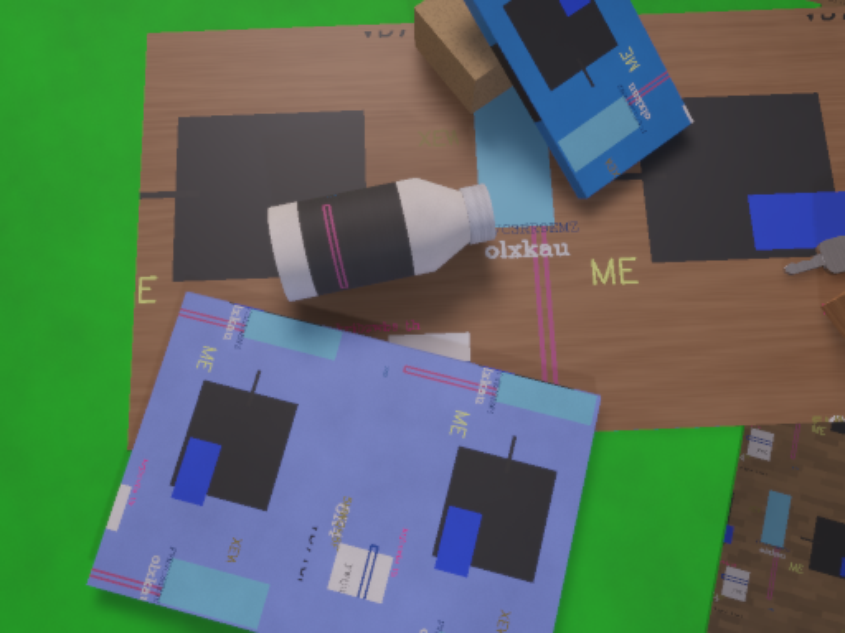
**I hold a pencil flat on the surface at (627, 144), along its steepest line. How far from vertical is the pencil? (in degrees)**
64

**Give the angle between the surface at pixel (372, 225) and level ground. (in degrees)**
8

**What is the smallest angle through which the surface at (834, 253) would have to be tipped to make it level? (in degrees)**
0

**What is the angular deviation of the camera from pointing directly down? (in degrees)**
14

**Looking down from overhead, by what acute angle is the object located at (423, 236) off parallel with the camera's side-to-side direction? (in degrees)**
12

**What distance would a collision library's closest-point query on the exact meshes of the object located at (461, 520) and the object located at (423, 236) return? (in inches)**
0.4

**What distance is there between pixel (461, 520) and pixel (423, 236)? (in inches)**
5.6

